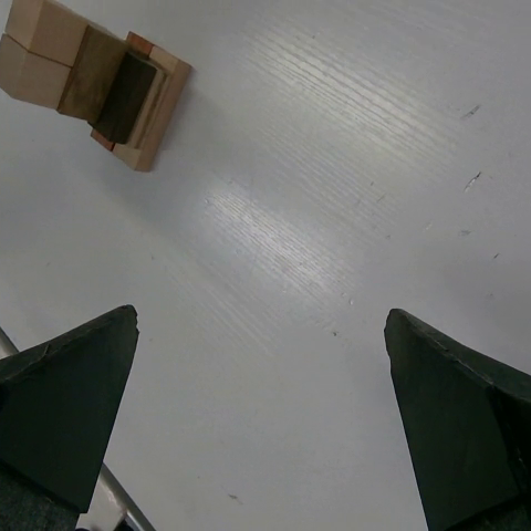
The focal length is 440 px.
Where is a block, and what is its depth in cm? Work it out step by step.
Location: (31, 77)
Edges: (15, 98), (38, 55)
Size in pixels = √((38 - 15)² + (98 - 55)²) = 49 px
True size ≈ 2.9 cm
Depth = focal length · true size / size in pixels = 440 · 2.9 / 49 = 26.0 cm
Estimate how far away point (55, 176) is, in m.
0.406
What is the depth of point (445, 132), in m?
0.240
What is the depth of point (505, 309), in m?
0.231
